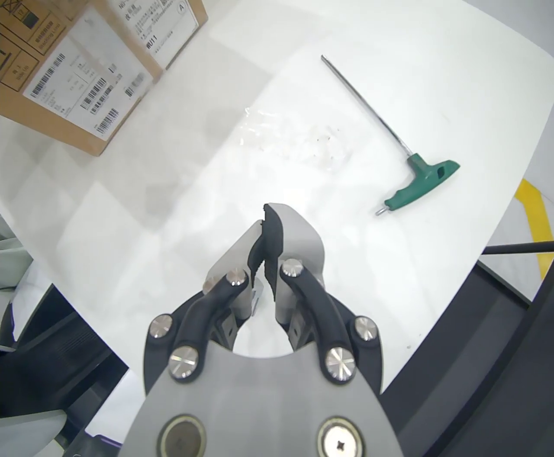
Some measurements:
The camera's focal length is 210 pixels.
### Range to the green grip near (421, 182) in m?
0.187 m

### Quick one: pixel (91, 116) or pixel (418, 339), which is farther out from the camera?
pixel (91, 116)

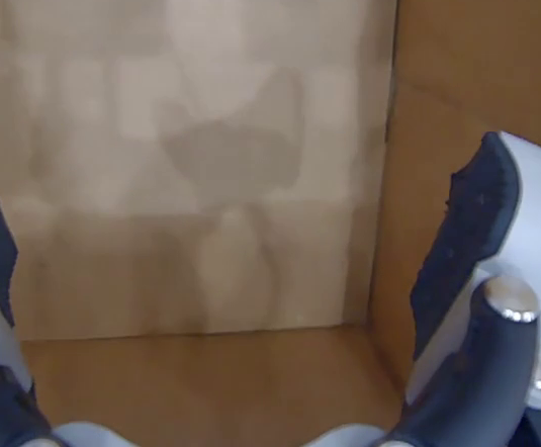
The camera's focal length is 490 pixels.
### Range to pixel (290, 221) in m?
0.260 m

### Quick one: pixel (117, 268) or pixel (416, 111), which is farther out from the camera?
pixel (117, 268)

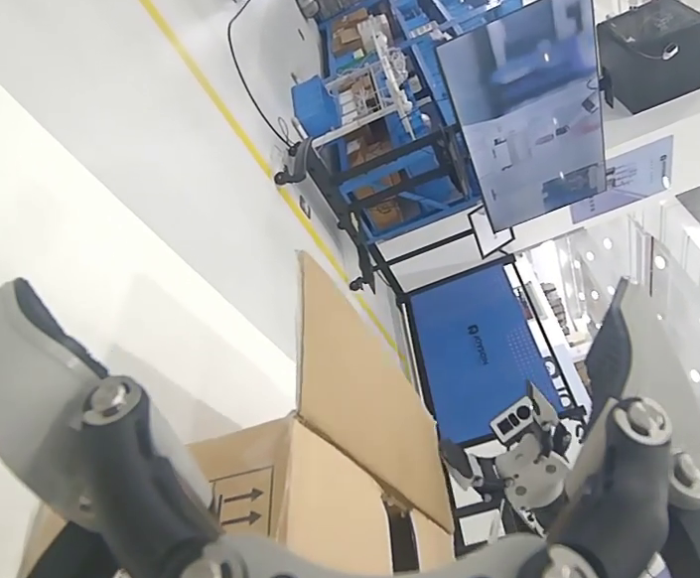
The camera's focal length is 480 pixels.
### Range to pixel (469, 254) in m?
3.872 m

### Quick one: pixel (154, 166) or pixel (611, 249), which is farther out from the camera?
pixel (611, 249)

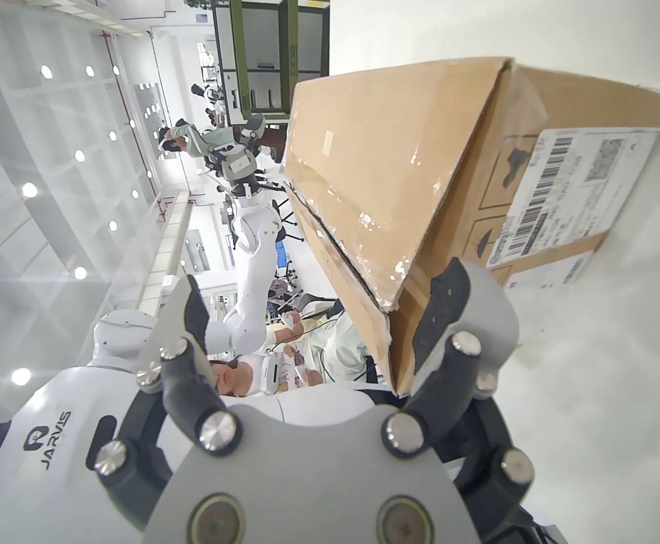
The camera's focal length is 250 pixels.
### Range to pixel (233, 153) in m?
0.474 m

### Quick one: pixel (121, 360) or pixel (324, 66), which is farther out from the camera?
pixel (324, 66)

